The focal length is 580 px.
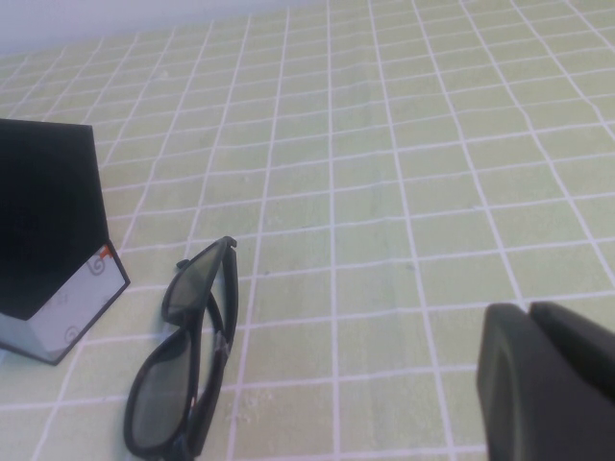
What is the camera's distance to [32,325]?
12.53 inches

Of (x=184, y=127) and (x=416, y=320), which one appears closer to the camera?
(x=416, y=320)

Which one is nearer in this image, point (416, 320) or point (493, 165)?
point (416, 320)

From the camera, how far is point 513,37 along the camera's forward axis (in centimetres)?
55.5

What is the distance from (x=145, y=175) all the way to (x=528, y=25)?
38.9 centimetres

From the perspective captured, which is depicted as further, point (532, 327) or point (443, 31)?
point (443, 31)

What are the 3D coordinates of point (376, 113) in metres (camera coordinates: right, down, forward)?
(0.060, -0.110, 0.495)

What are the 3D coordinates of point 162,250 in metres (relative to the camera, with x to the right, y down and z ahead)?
(-0.099, 0.005, 0.404)

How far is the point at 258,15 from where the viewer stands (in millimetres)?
736

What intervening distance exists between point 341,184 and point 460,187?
0.276ft

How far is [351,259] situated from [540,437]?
29.7cm

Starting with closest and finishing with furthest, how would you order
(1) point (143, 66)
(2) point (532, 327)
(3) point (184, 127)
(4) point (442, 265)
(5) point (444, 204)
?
(2) point (532, 327) < (4) point (442, 265) < (5) point (444, 204) < (3) point (184, 127) < (1) point (143, 66)

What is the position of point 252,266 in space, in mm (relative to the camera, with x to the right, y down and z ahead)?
(-34, 15, 374)

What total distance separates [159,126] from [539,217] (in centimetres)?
35.4

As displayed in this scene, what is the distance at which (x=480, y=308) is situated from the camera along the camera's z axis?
312 mm

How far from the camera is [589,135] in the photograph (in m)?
0.414

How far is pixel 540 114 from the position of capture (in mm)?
446

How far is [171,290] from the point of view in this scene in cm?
36.8

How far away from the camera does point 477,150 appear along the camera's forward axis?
1.397ft

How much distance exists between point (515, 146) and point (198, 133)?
0.891ft

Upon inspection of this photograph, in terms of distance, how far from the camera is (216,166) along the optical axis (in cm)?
47.7

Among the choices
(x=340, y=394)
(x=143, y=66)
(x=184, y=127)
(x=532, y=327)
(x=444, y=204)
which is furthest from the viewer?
(x=143, y=66)

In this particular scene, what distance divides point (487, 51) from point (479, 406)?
383 millimetres
